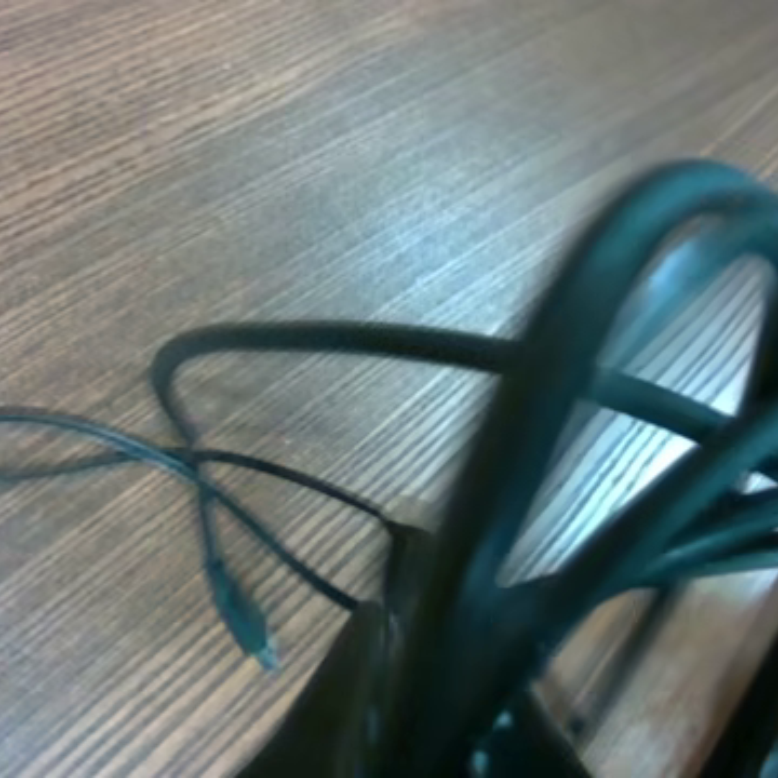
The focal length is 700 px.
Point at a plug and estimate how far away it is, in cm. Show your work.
Pixel: (238, 608)
Endpoints: (209, 562), (274, 669)
Size in the image = sqrt((274 - 209)**2 + (669 - 562)**2) = 125 px
Real size ~ 4.3 cm
Distance = focal length * real size / size in the image = 700 * 4.3 / 125 = 24.1 cm
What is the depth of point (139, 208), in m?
0.232
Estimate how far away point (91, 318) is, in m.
0.221
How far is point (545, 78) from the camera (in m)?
0.327
